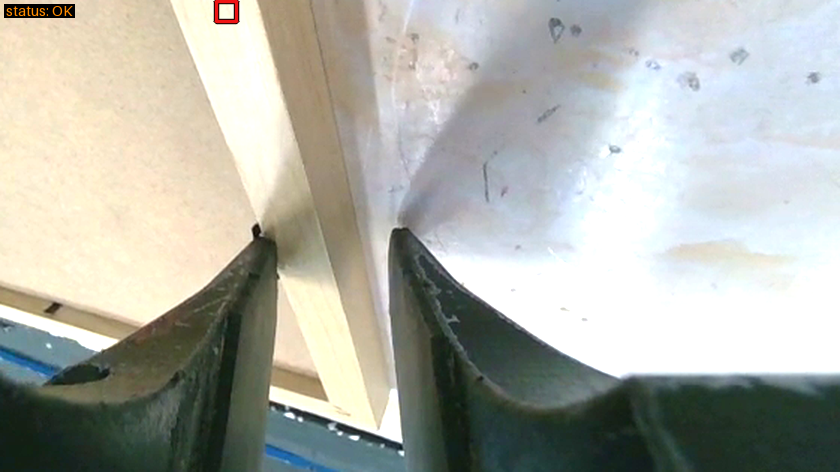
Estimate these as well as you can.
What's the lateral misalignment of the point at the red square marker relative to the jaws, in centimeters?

left: 1.5

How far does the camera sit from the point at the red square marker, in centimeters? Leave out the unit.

9.7

